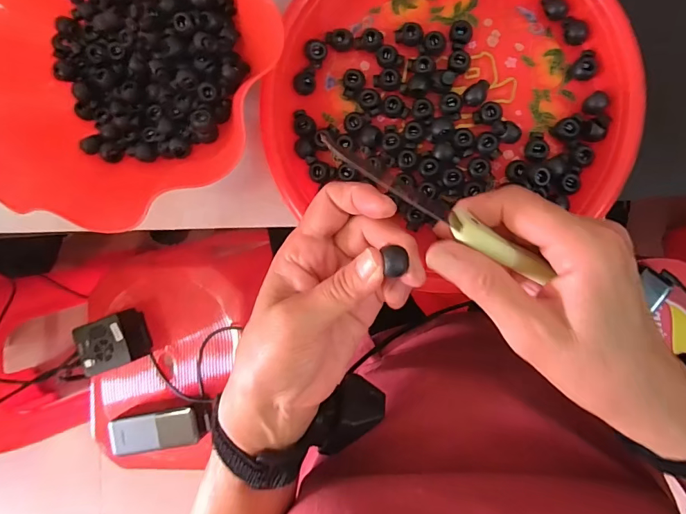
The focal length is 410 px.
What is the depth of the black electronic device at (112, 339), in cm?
60.9
